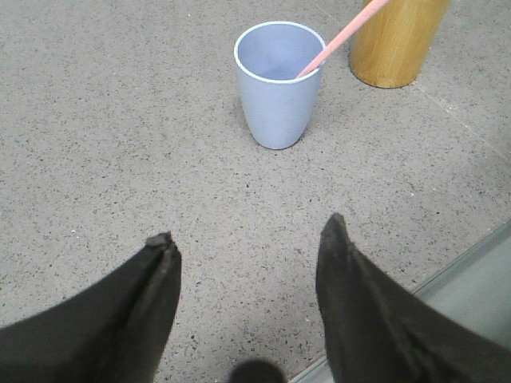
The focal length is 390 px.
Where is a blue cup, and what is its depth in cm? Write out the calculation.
Position in the image: (274, 51)
Opposite edges: (279, 21), (279, 148)
Apparent span = 148 - 21 = 127 px
True span ≈ 11.9 cm
Distance from the camera = focal length · true span / apparent span = 390 · 11.9 / 127 = 36.5 cm
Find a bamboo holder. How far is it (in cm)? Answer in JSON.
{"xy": [391, 45], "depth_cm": 40.6}
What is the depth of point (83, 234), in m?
0.35
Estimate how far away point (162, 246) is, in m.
0.10
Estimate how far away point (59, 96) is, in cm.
45.5
